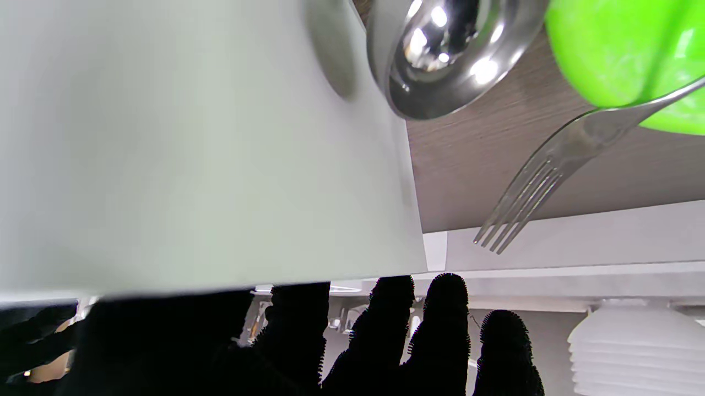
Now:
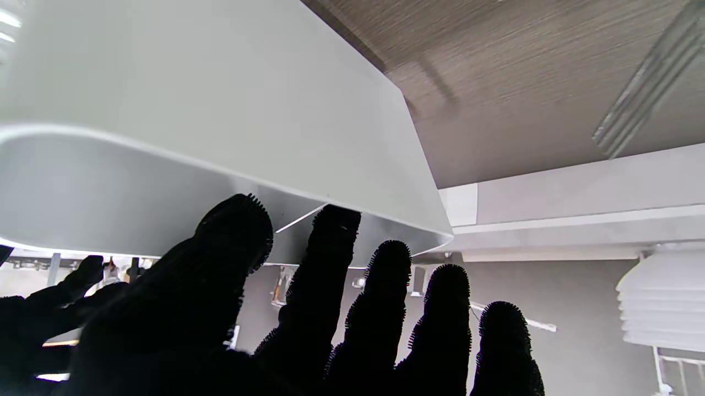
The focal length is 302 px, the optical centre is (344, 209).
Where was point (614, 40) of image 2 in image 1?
[540, 131]
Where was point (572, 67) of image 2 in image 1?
[510, 148]
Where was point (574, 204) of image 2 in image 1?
[531, 257]
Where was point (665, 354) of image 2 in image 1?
out of view
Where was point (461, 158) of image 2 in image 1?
[428, 210]
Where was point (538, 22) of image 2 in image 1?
[474, 116]
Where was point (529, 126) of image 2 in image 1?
[483, 189]
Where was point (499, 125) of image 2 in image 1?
[458, 186]
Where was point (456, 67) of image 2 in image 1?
[411, 142]
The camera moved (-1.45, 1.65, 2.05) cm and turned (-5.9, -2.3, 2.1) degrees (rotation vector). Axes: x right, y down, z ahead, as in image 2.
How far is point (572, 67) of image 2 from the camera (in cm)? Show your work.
In image 1: (510, 148)
Lens distortion: small
Without the rotation = (510, 148) rotated by (5.9, 2.3, -2.1) degrees = (528, 106)
Parallax in x = 528 - 572 = -44 px
Pixels from centre = 528 - 344 = 184 px
Depth = (focal length × move right - pixels from centre × move ahead) / parallax = (302 × (-1.45) - 184 × 2.05) / (-44) = (-437.9 - 377.2) / (-44) = -815.1 / (-44) = 18.5 cm
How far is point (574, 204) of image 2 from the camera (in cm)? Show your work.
In image 1: (531, 257)
Lens distortion: small
Without the rotation = (531, 257) rotated by (5.9, 2.3, -2.1) degrees = (547, 219)
Parallax in x = 547 - 574 = -27 px
Pixels from centre = 547 - 344 = 203 px
Depth = (focal length × move right - pixels from centre × move ahead) / parallax = (302 × (-1.45) - 203 × 2.05) / (-27) = (-437.9 - 416.15) / (-27) = -854.05 / (-27) = 31.6 cm
